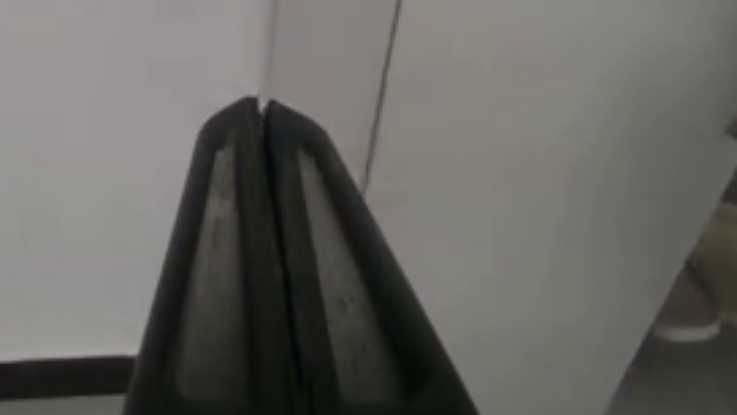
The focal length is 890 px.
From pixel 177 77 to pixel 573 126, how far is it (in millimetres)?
372

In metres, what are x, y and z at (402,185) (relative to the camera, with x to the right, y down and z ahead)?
(0.018, -0.013, 0.524)

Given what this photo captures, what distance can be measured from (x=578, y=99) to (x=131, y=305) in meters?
0.59

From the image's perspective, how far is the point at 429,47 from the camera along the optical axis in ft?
1.50

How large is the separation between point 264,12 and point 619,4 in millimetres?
345

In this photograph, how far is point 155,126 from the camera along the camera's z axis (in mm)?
798

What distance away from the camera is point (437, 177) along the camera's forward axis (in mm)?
530

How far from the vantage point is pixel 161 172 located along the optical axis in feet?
2.75

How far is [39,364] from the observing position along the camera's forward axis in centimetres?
98.0

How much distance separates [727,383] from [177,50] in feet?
2.20

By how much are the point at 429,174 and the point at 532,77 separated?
0.08 m

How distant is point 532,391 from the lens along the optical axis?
747 millimetres

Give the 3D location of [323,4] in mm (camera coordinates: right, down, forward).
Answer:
(-29, -129, 565)

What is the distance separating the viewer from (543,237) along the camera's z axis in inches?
23.70

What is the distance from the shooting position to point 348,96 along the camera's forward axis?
1.708 ft

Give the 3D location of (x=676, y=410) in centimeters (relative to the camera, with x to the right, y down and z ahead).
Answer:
(31.5, 21.2, 102.4)

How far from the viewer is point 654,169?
1.912ft

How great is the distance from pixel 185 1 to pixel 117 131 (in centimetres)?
14.7
